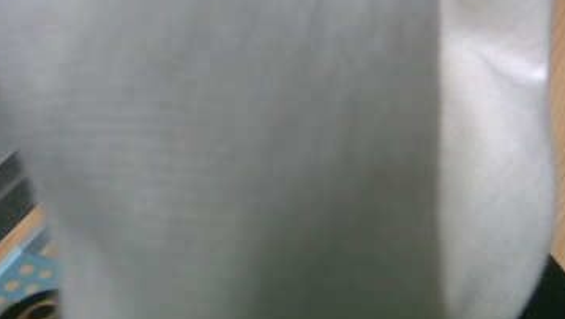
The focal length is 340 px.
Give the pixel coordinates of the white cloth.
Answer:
(273,165)

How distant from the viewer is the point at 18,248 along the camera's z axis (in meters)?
0.268

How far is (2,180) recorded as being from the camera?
54.86 inches

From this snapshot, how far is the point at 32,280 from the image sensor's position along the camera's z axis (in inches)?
11.01

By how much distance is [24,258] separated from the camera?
26.9 cm
